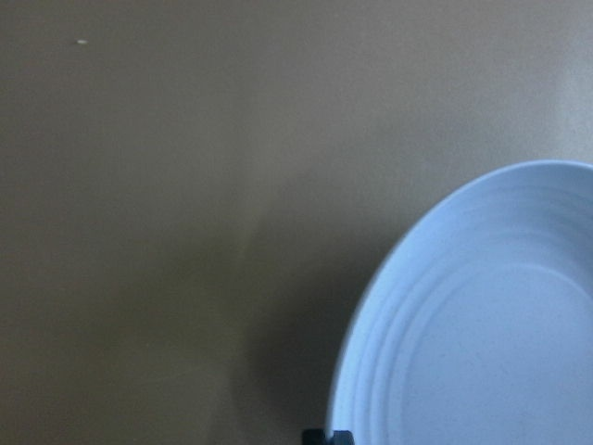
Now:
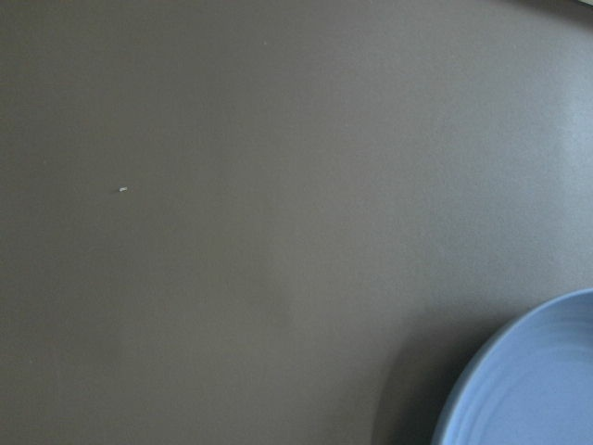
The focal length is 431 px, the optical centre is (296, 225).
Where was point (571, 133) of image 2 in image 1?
[572, 77]
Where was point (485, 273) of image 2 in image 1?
hidden
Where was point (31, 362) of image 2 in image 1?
out of view
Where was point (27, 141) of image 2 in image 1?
out of view
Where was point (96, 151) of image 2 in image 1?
[76, 13]
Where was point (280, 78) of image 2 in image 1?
out of view
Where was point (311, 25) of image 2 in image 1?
out of view
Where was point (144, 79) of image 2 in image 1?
out of view
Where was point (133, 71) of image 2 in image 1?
out of view
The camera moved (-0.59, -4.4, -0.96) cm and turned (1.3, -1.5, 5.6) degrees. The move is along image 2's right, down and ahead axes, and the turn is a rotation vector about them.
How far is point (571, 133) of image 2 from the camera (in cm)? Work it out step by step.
Match in image 1: (572, 77)
Lens distortion: small
With the camera's turn undone = (572, 77) rotated by (-1.3, 1.5, -5.6) degrees = (570, 59)
Disparity in y = 59 - 133 = -74 px
Pixels from centre = 59 - 225 = -166 px
Depth = (focal length × move down - pixels from centre × move ahead) / disparity = (431 × (-4.4) - (-166) × (-0.96)) / (-74) = (-1896.4 - 159.36) / (-74) = -2055.76 / (-74) = 27.8 cm
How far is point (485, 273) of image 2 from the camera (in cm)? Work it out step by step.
Match in image 1: hidden, so can't triangulate
Estimated depth ≈ 25.1 cm
